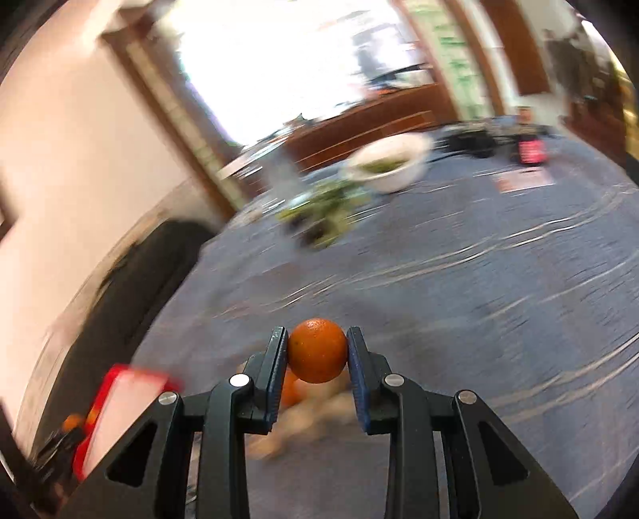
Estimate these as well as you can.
1. Camera-to-cloth near 479,280 range? Answer in a sentence.
That's 18.6 centimeters.
2. For the spot at 141,381 and the spot at 140,279, which is farther from the camera? Answer in a sentence.
The spot at 140,279 is further away.
3. What's the depth to the spot at 274,306? Tell me briefly.
31.0 centimeters.
4. how far away is the spot at 505,194 from the camera in this shot
Answer in a sentence.
I'd estimate 23.6 centimeters.
5. distance camera the spot at 441,161
Tell me briefly.
Looks like 36.5 centimeters.
6. Say whether the spot at 481,148 is located less than 60 centimeters from the camera that shot this.
Yep.
7. how far is the spot at 140,279 from the cloth near 479,280 in real life
Answer in a sentence.
My estimate is 130.1 centimeters.
8. distance from camera to the spot at 380,176? Answer in a sentence.
That's 33.6 centimeters.
